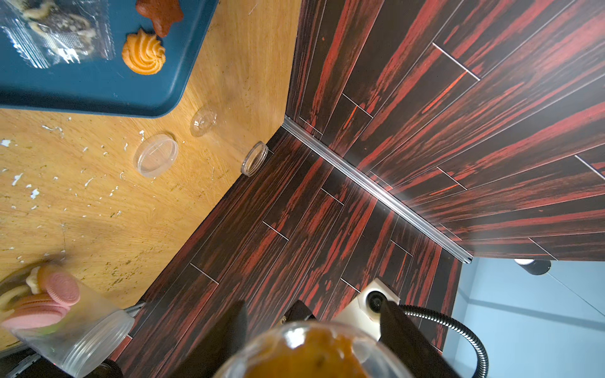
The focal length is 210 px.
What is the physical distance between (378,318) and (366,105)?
52.5cm

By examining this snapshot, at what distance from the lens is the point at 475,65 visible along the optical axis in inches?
15.09

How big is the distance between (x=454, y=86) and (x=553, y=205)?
370 millimetres

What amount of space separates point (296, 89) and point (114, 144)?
1.812 feet

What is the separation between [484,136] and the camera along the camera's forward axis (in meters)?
0.47

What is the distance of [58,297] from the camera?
246 mm

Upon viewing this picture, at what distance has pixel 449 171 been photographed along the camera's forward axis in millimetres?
602

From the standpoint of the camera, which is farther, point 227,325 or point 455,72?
point 455,72

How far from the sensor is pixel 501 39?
1.112 feet

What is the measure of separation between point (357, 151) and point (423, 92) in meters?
0.32

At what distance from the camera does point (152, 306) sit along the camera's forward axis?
610 millimetres

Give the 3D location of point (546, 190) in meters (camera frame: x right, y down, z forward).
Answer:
(0.538, -0.004, 0.481)

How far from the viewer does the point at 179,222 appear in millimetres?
532

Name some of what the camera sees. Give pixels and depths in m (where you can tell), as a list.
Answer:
- clear crinkled packet (56, 35)
- brown star (159, 14): 0.195 m
- orange swirl (144, 53): 0.210 m

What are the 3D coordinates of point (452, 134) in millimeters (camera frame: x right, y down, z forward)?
(343, -128, 512)

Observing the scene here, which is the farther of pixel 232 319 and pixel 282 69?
pixel 282 69

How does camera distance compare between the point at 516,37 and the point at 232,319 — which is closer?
the point at 232,319

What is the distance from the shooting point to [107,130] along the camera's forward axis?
0.24 m
